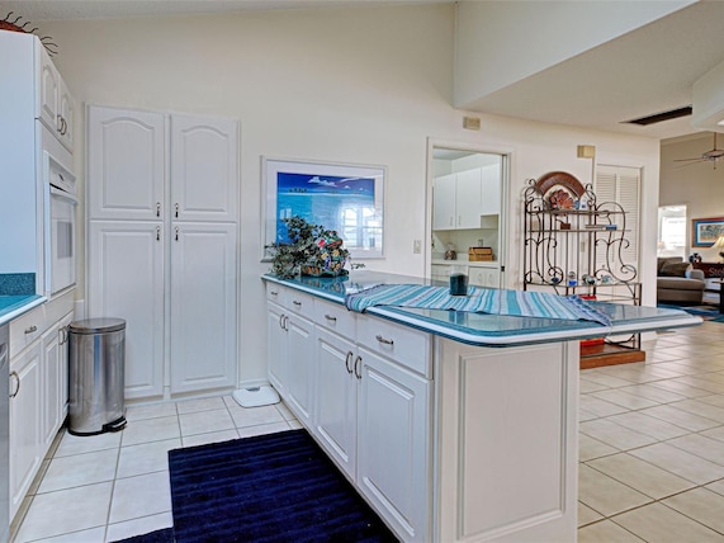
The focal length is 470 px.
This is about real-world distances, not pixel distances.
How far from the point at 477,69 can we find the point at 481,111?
0.45 metres

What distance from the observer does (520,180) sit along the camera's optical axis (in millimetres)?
4735

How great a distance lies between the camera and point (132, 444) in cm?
261

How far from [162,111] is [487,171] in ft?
11.9

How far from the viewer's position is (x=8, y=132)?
81.3 inches

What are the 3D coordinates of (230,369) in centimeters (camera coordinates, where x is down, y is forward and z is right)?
(74, 349, -99)

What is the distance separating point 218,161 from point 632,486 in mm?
3174

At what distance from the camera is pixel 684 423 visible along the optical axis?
3.07 m

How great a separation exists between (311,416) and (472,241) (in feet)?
14.3

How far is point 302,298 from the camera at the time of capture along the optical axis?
2683 millimetres

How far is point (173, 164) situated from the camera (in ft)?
10.7

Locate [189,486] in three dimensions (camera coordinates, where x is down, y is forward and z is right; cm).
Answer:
(100, 215, -80)

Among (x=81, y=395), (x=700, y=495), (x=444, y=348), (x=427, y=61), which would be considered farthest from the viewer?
(x=427, y=61)

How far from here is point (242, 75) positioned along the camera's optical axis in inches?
138

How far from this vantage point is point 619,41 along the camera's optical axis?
291cm

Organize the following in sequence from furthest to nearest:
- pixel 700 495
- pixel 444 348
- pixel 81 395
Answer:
1. pixel 81 395
2. pixel 700 495
3. pixel 444 348

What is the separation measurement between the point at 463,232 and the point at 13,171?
17.5 ft

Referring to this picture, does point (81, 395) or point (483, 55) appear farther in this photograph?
point (483, 55)

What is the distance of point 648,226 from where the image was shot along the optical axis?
542 centimetres

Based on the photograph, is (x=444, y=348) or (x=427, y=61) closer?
(x=444, y=348)

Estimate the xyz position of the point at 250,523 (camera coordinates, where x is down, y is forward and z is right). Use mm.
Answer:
(1019, 1878, -452)

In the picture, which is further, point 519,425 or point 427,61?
point 427,61

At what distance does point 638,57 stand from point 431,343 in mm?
2839
